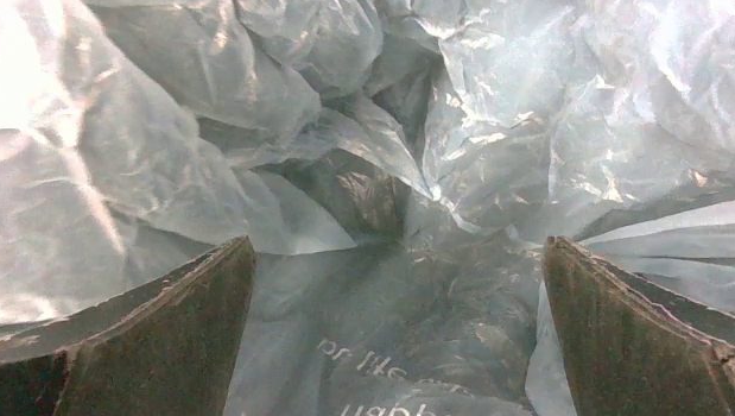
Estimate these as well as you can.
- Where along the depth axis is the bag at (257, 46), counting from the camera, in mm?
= 144
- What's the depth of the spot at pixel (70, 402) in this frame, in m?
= 0.071
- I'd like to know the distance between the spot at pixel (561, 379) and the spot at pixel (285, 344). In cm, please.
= 11.3
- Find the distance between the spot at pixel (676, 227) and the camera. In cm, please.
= 17.1
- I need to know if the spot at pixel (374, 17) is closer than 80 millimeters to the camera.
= no
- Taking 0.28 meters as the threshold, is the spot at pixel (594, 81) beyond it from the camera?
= no
